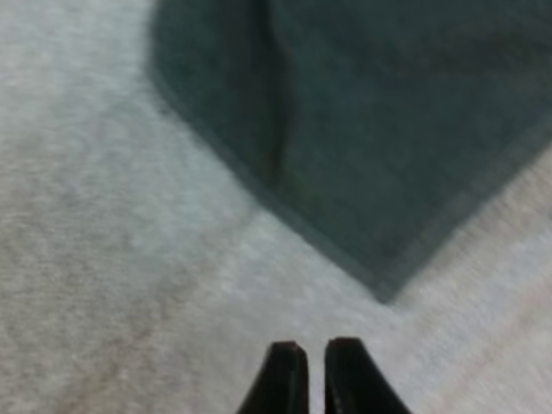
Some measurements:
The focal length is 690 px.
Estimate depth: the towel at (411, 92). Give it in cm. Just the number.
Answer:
33.0
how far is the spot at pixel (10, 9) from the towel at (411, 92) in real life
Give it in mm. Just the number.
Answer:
190
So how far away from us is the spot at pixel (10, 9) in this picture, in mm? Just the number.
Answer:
328
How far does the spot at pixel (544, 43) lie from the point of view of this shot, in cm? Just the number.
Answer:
33.9
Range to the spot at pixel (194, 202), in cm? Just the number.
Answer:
32.1
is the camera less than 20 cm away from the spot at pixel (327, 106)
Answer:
no
